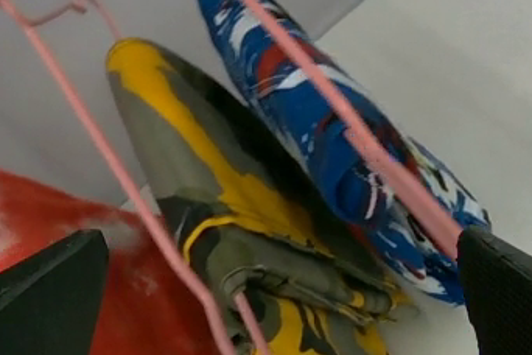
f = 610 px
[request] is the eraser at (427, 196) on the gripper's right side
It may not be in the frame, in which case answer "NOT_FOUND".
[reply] NOT_FOUND
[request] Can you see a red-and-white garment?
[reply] yes
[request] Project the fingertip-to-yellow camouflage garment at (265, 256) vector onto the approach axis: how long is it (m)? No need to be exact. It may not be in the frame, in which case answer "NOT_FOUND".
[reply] 0.08
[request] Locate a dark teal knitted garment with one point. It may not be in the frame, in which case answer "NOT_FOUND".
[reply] NOT_FOUND
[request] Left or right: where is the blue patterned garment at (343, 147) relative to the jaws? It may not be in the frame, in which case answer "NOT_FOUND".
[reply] right
